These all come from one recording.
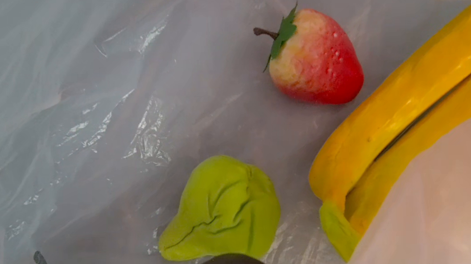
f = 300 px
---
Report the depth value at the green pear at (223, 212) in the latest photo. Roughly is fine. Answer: ~184 mm
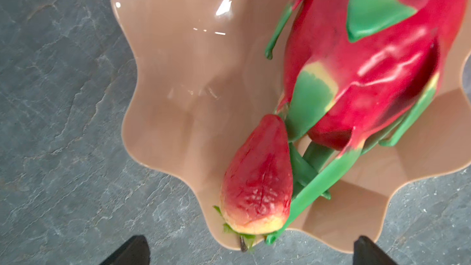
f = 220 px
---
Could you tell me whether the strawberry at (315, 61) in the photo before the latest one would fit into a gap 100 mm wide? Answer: yep
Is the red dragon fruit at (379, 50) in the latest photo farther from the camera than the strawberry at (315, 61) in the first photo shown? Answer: nope
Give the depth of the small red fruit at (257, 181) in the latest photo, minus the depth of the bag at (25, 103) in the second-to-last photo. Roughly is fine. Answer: -134 mm
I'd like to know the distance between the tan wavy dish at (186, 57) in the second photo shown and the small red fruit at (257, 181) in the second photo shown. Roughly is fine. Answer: ~114 mm
